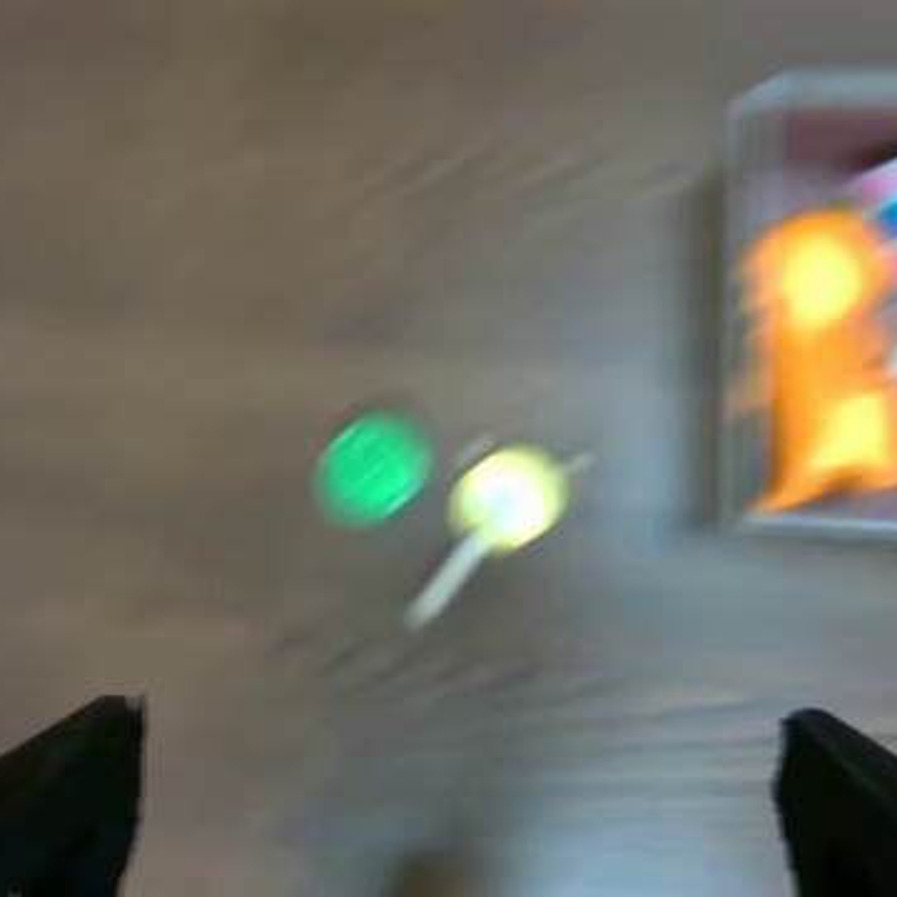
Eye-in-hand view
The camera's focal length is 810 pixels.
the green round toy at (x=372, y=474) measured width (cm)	7.0
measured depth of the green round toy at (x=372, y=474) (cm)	42.9
